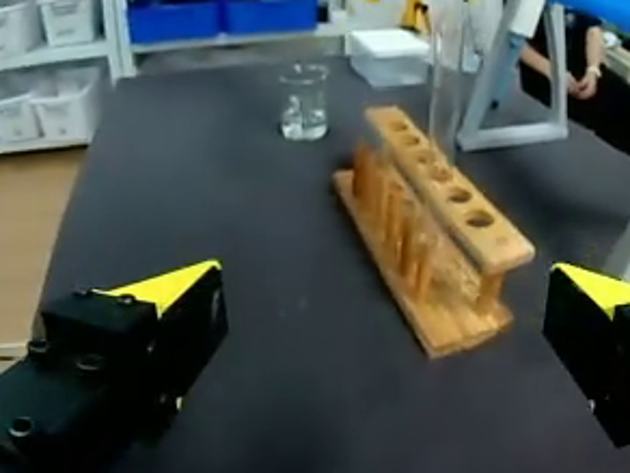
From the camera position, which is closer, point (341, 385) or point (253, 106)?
point (341, 385)

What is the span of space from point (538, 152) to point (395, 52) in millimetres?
292

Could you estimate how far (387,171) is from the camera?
0.381 metres

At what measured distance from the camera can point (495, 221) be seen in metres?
0.293

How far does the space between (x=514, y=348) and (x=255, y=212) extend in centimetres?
27.3

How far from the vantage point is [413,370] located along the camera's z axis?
0.305 meters

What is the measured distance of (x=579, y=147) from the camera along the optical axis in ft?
1.731

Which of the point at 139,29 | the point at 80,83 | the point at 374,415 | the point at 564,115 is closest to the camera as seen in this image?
the point at 374,415

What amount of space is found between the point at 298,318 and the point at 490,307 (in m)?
0.143

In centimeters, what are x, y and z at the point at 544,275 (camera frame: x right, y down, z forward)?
(19.5, 4.3, 36.2)

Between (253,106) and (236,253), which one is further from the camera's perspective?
(253,106)

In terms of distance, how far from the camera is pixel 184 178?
0.507 metres

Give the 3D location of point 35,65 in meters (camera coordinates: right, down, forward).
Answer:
(-1.503, -0.751, 1.947)

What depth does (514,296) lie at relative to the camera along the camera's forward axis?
34.8 cm

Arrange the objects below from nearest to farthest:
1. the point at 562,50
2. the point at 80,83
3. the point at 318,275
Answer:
1. the point at 318,275
2. the point at 562,50
3. the point at 80,83

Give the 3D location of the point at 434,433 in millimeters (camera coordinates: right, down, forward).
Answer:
(68, 129, 266)

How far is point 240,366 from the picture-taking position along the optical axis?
0.316m

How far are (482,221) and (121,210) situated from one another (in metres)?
0.356

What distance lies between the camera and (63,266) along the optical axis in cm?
38.6

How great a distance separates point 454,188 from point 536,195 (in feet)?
0.611

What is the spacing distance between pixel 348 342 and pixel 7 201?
6.542 ft

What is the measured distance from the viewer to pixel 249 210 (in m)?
0.460

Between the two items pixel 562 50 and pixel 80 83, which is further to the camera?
pixel 80 83
